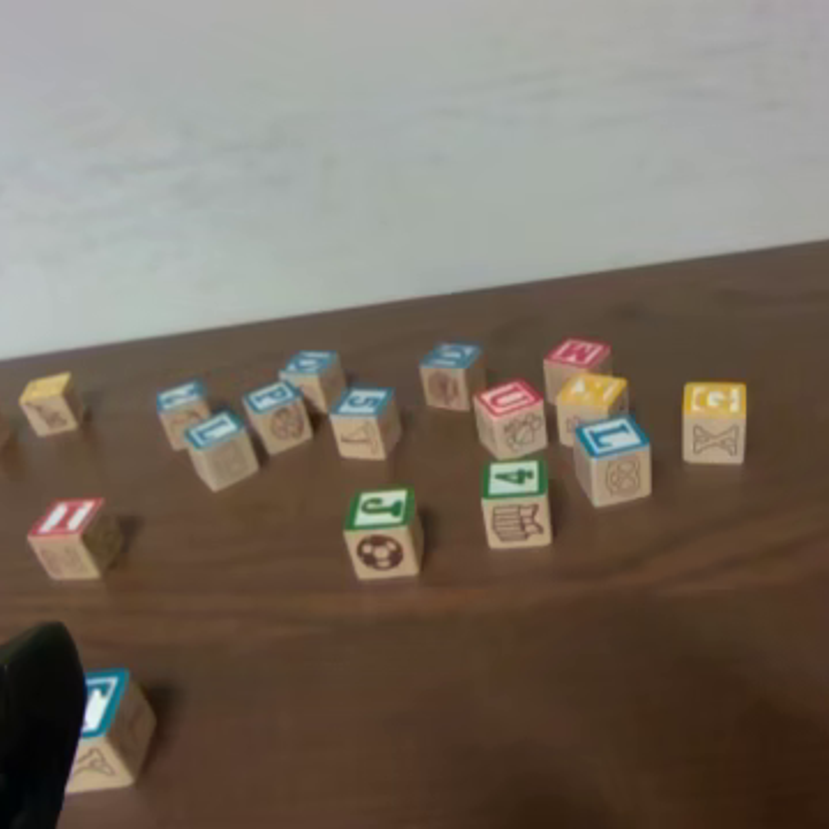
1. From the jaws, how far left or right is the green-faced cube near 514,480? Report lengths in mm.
right 31 millimetres
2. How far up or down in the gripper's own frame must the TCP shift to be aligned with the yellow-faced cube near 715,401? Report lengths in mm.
down 83 millimetres
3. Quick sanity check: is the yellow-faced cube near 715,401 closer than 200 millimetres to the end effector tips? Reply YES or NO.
NO
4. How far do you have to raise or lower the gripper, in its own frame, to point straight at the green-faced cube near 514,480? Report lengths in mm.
down 103 millimetres
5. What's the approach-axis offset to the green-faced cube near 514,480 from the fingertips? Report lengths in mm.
233 millimetres
